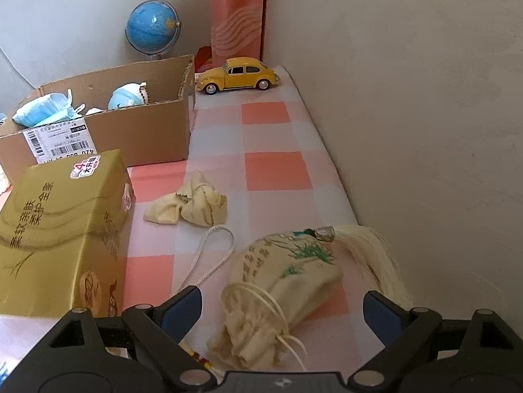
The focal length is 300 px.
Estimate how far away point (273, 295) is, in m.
0.131
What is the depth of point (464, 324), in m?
0.082
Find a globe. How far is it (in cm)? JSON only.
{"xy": [153, 26], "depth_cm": 77.0}
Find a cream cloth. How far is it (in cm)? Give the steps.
Pixel: (285, 274)
Edges: (227, 283), (306, 316)
Apparent size = sqrt((306 - 227)**2 + (316 - 283)**2) = 86 px
Actual size ~ 4.0 cm
Distance from the camera = focal length * actual size / apparent size = 300 * 4.0 / 86 = 14.0 cm
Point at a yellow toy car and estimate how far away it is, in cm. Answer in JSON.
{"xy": [239, 73], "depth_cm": 36.6}
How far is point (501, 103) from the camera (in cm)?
8.7
